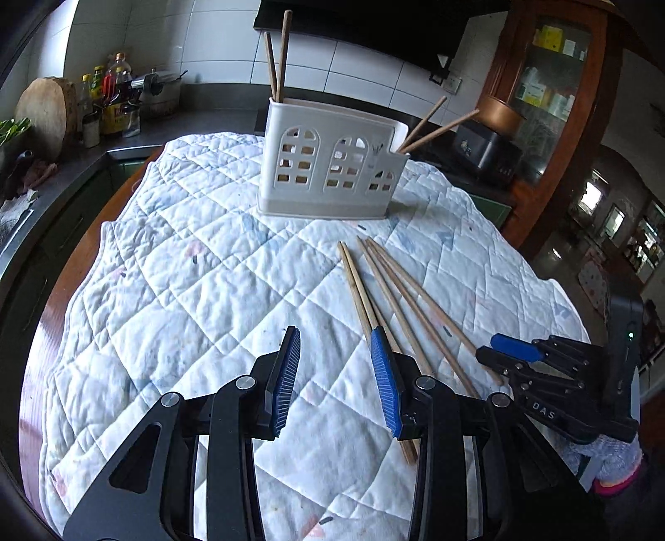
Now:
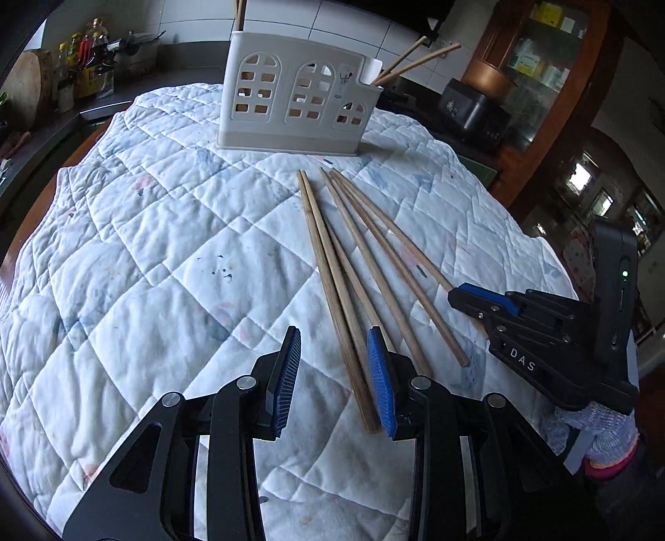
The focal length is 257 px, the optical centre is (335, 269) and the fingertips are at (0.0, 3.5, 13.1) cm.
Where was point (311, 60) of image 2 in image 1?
[347, 134]
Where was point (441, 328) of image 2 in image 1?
[462, 379]
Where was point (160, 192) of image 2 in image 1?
[213, 260]
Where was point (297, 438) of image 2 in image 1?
[356, 471]
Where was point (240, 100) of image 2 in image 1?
[281, 171]
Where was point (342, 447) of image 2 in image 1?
[389, 476]
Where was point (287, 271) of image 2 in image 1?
[340, 341]
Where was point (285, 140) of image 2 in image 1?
[323, 207]
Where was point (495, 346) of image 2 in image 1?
[518, 401]
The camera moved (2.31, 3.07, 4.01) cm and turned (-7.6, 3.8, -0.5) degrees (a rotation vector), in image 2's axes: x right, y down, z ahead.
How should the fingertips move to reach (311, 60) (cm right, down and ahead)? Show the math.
Match in image 1: (347, 134)
Lens distortion: too large to triangulate
Depth by eye ≈ 20.2 cm
Right of the camera ≈ -2.6 cm
Down from the camera ≈ -21.8 cm
From the fingertips = (right, down, depth) − fingertips = (-2.6, -21.8, 20.2) − (0.0, 3.5, 13.1) = (-2.6, -25.3, 7.1) cm
Between the fingers? no
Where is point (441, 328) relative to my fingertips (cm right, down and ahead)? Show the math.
Match in image 1: (462, 379)
Lens distortion: too large to triangulate
Depth by eye ≈ 18.3 cm
Right of the camera ≈ 8.2 cm
Down from the camera ≈ 4.6 cm
From the fingertips = (right, down, depth) − fingertips = (8.2, 4.6, 18.3) − (0.0, 3.5, 13.1) = (8.2, 1.1, 5.2) cm
Between the fingers? no
